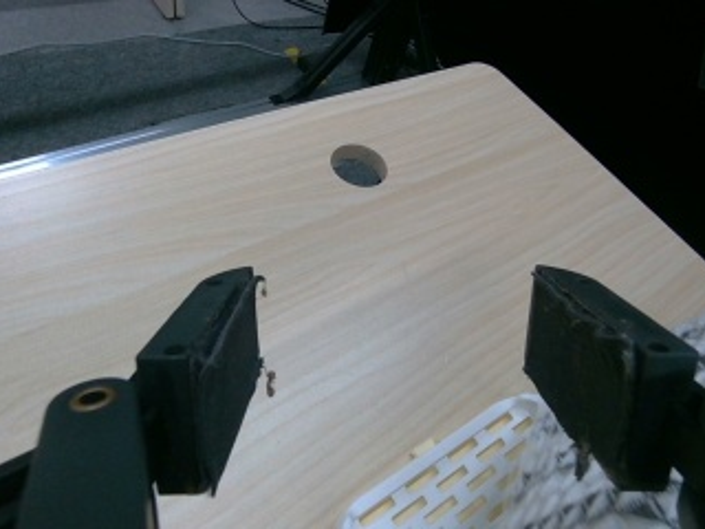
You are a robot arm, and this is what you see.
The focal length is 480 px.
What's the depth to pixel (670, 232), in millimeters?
roughly 452 mm
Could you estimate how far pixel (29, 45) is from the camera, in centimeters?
roughly 124.6 cm
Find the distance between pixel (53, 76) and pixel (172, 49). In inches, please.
roughly 12.7 in
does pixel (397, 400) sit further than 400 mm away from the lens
no
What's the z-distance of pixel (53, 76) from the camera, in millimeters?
roughly 1208 mm
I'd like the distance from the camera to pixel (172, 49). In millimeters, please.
roughly 1372 mm
